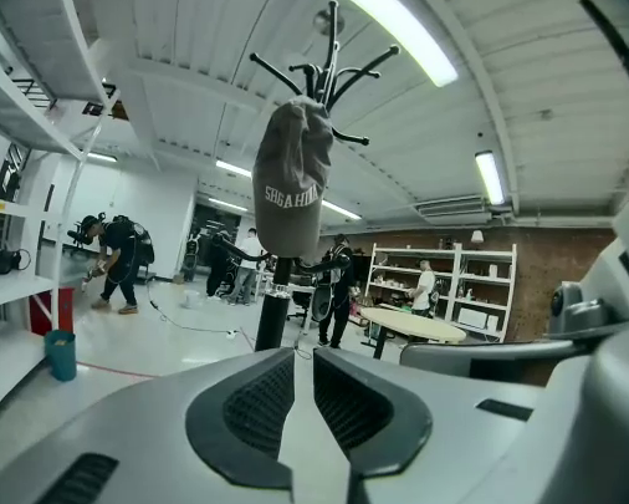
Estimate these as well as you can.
How far is the cap at pixel x=292, y=178 from me, looking through this camera? Report lengths in meters. Reply in plain English.
Answer: Estimated at 0.23 m.
Tell me the distance between the camera and the point at x=426, y=186. Report lengths in meters. Reply in plain English.
Answer: I'd say 2.93 m.
From the camera, how far is the point at x=374, y=121? Report lengths in meters. Reply in plain English.
Answer: 1.92 m from the camera.
